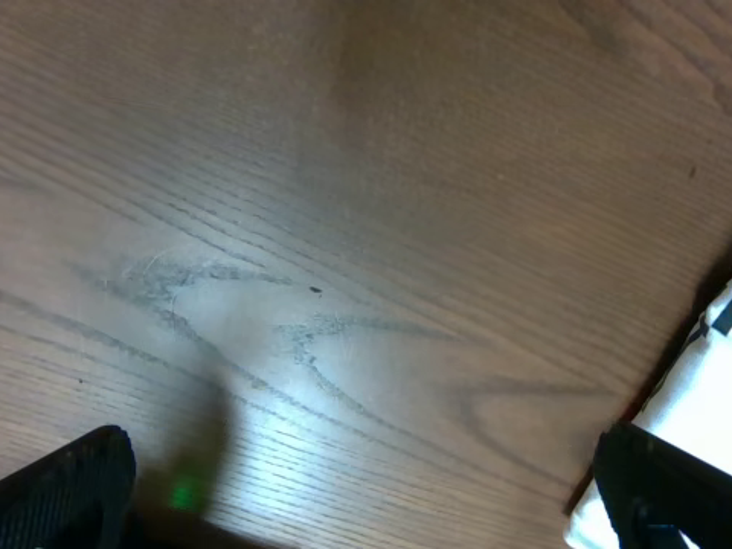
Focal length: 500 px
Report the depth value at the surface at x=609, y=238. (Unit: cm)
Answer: 29.8 centimeters
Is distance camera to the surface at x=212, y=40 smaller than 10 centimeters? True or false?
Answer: False
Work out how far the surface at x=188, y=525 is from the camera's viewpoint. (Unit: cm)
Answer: 33.3 centimeters
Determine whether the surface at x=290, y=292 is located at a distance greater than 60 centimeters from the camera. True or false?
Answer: False
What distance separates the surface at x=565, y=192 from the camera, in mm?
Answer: 288 millimeters
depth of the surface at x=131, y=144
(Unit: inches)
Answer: 10.3 inches
